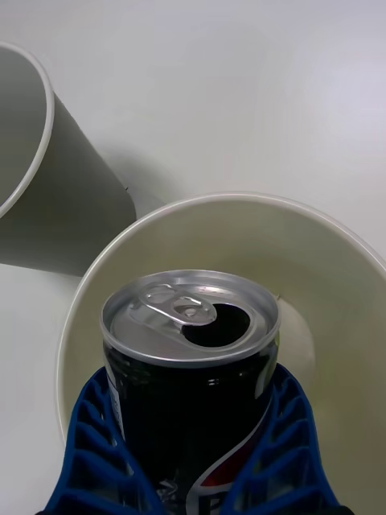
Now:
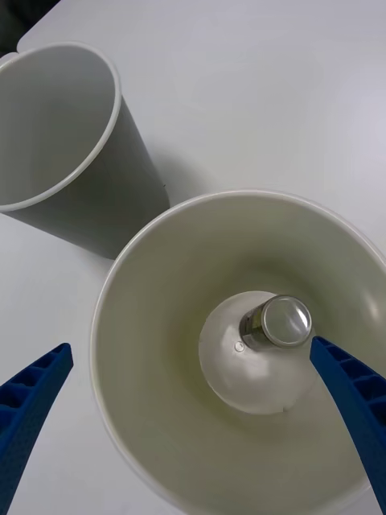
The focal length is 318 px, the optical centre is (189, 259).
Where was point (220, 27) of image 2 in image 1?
[160, 9]
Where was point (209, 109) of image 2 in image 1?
[161, 99]
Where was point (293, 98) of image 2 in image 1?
[249, 75]
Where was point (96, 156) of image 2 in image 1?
[36, 170]
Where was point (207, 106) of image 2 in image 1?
[158, 96]
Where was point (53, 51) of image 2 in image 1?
out of view
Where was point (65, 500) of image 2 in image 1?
out of view
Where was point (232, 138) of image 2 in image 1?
[190, 127]
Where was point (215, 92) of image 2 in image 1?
[165, 79]
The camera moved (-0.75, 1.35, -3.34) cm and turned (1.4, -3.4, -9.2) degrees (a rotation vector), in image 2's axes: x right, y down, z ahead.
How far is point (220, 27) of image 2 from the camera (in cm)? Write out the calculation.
Match in image 1: (160, 9)
Lens distortion: too large to triangulate
Depth ~ 61.3 cm
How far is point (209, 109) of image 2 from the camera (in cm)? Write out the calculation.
Match in image 1: (161, 99)
Lens distortion: small
Corrected for the turn = (161, 99) rotated by (-1.4, 3.4, 9.2) degrees = (205, 108)
Parallax in x = 205 - 209 = -4 px, too small to triangulate
Depth ~ 55.5 cm
